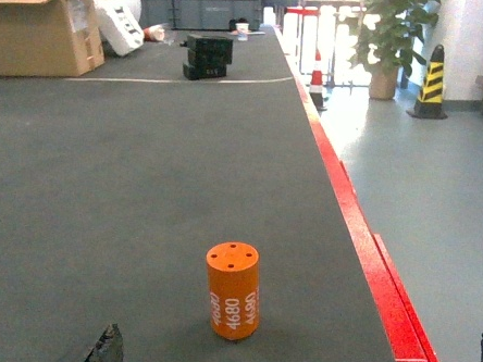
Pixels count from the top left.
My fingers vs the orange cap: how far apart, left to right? Left 34 millimeters.
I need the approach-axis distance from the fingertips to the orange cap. 216 millimeters.
